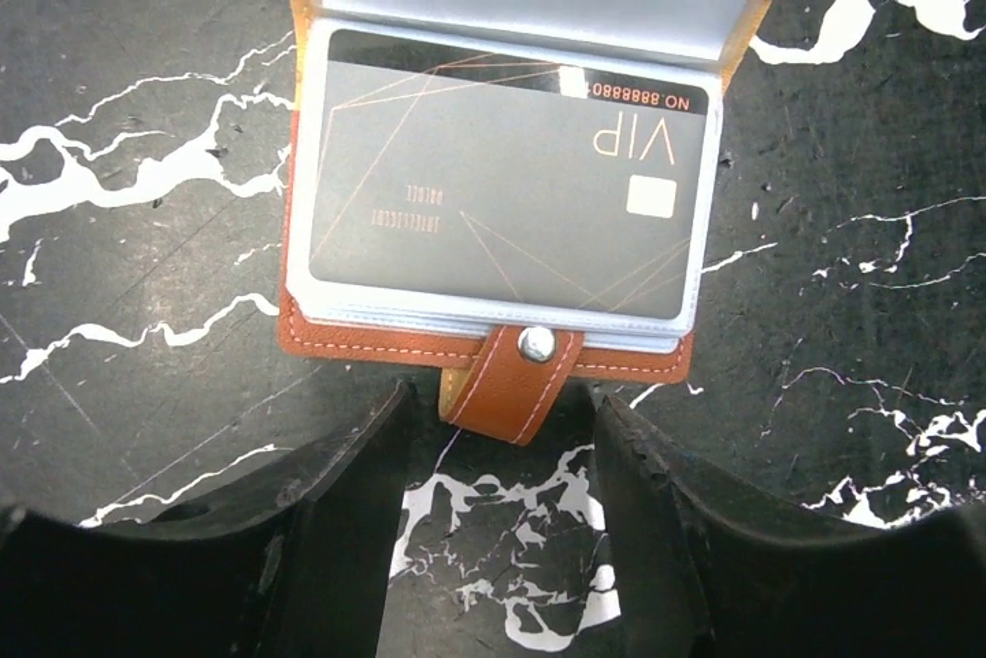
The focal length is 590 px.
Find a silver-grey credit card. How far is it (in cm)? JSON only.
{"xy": [506, 192], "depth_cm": 13.0}
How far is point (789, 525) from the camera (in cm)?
7.0
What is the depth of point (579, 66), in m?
0.13
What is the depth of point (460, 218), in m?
0.13
